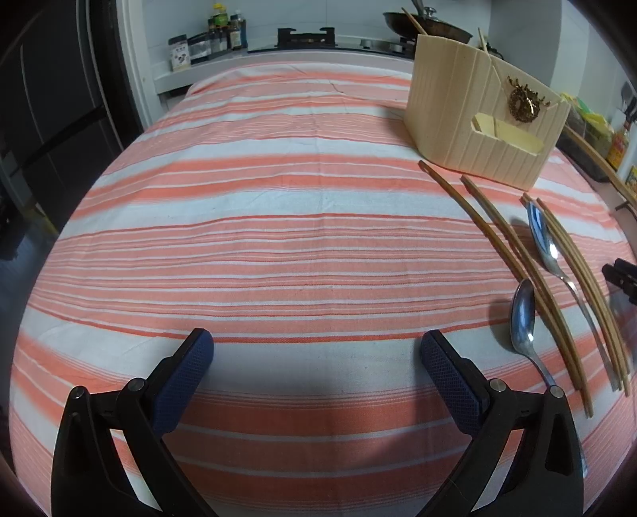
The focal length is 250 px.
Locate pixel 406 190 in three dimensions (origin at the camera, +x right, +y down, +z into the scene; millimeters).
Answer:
(68, -55, 172)

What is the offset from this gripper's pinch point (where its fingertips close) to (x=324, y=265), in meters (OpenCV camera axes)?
(0.005, -0.034, 0.002)

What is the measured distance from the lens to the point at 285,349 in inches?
4.16

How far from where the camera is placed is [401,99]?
0.329 meters

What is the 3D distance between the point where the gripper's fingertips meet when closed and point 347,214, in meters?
0.073

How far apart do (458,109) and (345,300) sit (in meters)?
0.182

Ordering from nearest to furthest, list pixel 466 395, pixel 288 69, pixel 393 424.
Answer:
pixel 466 395 < pixel 393 424 < pixel 288 69

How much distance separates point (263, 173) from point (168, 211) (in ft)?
0.262

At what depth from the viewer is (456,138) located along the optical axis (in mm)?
171

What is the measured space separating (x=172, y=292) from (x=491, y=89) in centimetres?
27.4

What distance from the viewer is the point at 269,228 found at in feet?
0.485

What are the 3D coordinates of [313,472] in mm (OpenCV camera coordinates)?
(-1, 85, 73)

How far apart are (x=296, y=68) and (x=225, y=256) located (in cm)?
49.6

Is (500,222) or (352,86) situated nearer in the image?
(500,222)

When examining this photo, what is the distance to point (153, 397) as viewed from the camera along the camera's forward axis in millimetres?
56

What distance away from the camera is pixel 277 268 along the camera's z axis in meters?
0.132

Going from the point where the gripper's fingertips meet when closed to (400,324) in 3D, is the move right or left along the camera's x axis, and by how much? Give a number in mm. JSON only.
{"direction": "right", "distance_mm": 41}

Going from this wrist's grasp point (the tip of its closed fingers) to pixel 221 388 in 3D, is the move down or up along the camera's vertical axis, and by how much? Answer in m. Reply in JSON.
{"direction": "down", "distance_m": 0.021}

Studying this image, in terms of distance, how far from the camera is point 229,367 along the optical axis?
0.327 ft

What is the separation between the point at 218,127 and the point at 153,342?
0.250m

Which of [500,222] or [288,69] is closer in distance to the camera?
[500,222]

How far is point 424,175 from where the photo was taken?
0.611ft

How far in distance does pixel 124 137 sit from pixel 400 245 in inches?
30.21

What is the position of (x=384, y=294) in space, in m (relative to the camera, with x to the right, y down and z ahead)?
(0.035, 0.016, 0.123)

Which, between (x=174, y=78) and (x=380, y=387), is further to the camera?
(x=174, y=78)

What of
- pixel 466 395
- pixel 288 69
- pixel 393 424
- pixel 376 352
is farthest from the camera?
pixel 288 69

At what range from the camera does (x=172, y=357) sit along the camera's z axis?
0.078 metres
